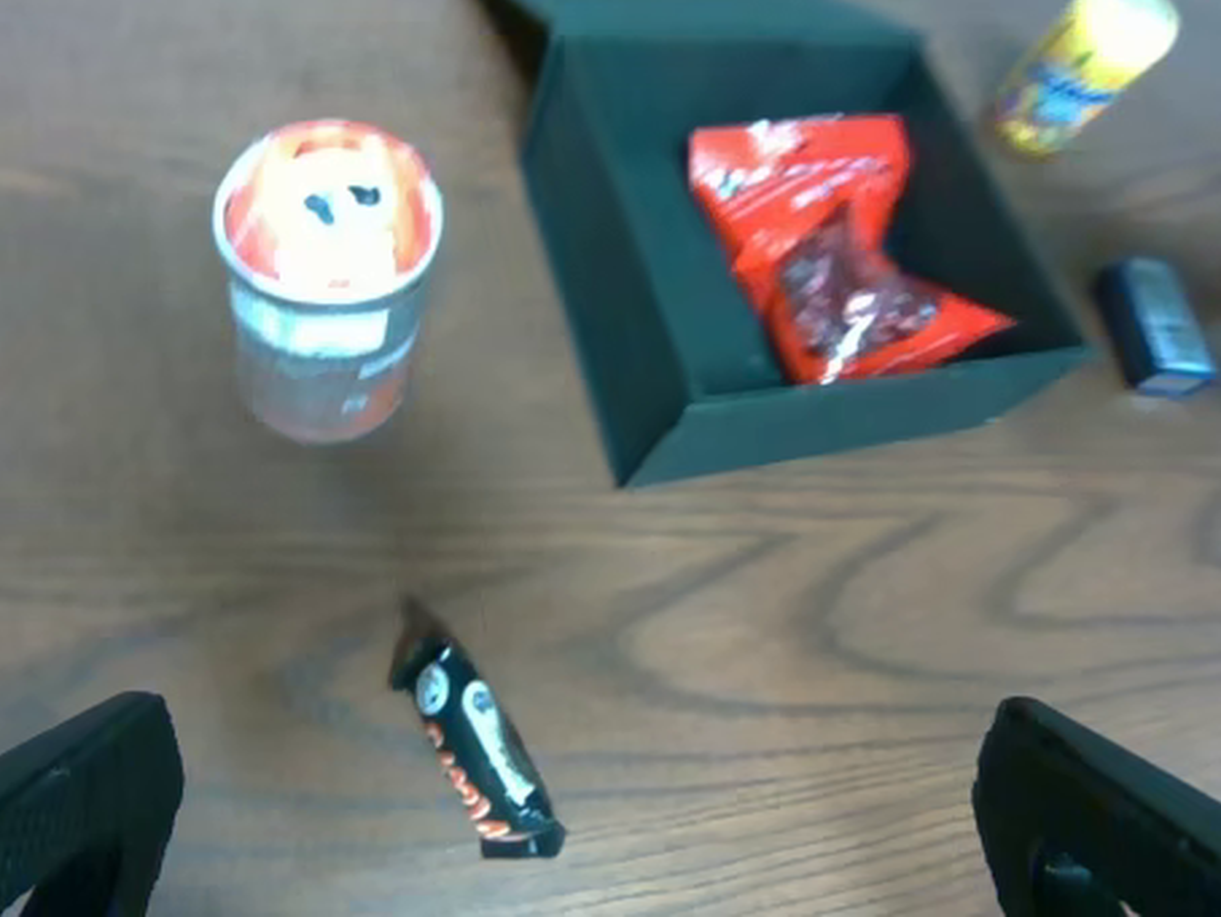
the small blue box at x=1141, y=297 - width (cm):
5
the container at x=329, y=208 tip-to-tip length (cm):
12
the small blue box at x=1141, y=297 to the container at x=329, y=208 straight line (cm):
45
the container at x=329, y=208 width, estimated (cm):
6
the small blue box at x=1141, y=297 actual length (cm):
8
